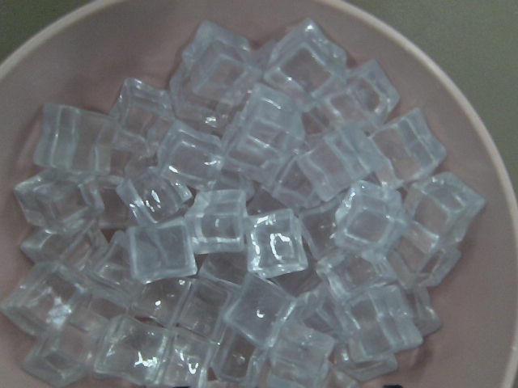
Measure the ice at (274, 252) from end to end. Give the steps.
True size ~ 2.7 cm
Opposite edges: (267, 213), (279, 274)
Size in the image = sqrt((279 - 267)**2 + (274 - 213)**2) = 62 px
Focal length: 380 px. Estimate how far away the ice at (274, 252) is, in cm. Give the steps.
Depth = focal length * true size / size in the image = 380 * 2.7 / 62 = 16.5 cm
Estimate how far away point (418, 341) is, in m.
0.159
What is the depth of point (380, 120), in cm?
15.3
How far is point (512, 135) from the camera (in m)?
0.240
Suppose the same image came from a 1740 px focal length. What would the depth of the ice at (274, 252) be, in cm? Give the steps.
Depth = focal length * true size / size in the image = 1740 * 2.7 / 62 = 75.8 cm
